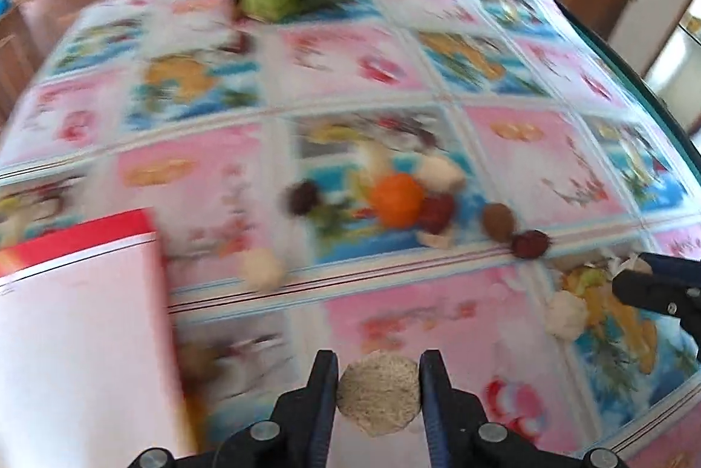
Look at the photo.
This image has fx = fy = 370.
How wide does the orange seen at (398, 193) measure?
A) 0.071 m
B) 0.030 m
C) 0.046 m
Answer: B
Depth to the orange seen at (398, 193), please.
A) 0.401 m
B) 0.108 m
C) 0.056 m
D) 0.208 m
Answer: D
